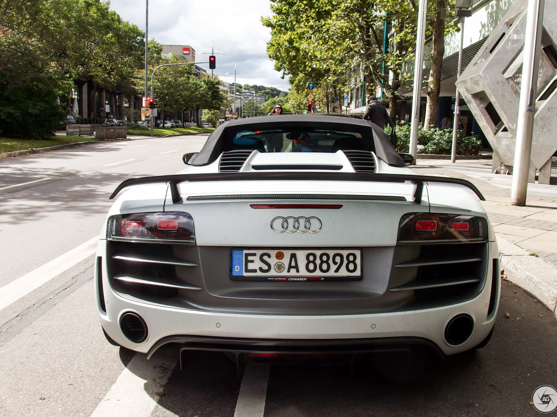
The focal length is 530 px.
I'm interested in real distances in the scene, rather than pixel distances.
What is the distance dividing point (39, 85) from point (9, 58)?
1583 mm

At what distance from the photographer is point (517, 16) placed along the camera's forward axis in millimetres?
11757

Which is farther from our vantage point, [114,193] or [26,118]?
[26,118]

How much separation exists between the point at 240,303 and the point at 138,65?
62.5 meters

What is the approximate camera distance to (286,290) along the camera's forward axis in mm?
2234

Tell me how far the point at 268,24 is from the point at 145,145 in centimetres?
1539

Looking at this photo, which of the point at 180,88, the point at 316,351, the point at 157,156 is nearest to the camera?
the point at 316,351

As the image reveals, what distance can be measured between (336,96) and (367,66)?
101 ft

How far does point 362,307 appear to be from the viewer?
85.7 inches

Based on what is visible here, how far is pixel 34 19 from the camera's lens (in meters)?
34.3

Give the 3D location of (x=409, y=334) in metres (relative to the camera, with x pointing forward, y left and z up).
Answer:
(2.19, -0.55, -0.53)

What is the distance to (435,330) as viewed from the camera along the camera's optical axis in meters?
2.23

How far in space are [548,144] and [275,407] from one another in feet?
32.8

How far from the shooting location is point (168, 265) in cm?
231

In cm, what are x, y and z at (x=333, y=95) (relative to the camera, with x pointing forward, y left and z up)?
(5893, -616, 1272)

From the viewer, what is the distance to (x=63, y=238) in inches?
228

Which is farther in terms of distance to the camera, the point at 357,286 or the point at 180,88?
the point at 180,88

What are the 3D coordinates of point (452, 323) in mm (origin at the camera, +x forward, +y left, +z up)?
(2264, -754, -502)

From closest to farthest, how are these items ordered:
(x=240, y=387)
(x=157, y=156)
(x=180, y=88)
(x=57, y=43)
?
(x=240, y=387) < (x=157, y=156) < (x=57, y=43) < (x=180, y=88)

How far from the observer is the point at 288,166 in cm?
299

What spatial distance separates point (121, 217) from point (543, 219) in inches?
238

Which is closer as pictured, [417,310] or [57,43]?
[417,310]

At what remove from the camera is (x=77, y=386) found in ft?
8.25
